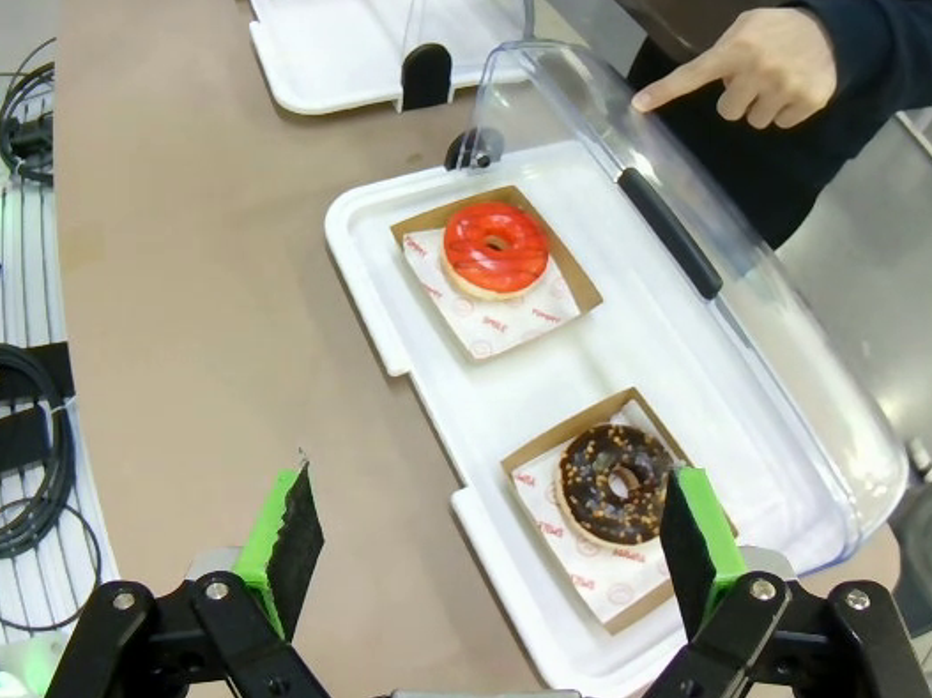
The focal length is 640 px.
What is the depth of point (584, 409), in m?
0.461
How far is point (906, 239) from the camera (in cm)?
215.5
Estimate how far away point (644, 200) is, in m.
0.357
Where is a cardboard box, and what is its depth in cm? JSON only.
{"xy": [584, 292], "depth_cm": 53.4}
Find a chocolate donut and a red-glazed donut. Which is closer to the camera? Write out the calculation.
Chocolate donut: at (611, 451), depth ~ 44.7 cm
Red-glazed donut: at (497, 251), depth ~ 52.6 cm
Compare the depths: 44.7 < 52.6
Closer: chocolate donut
